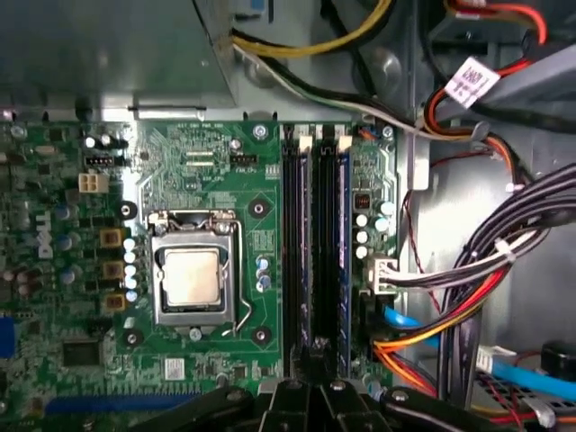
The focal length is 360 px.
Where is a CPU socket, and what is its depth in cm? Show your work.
Pixel: (194, 265)
Edge pixels: (194, 211), (194, 326)
Size in the image = 326 - 211 = 115 px
Real size ≈ 6.6 cm
Depth = focal length × real size / size in the image = 360 × 6.6 / 115 = 20.7 cm
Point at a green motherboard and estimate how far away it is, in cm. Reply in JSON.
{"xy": [140, 227], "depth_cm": 20.1}
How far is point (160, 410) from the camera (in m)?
0.204
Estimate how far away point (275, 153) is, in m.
0.203
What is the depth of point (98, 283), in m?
0.204
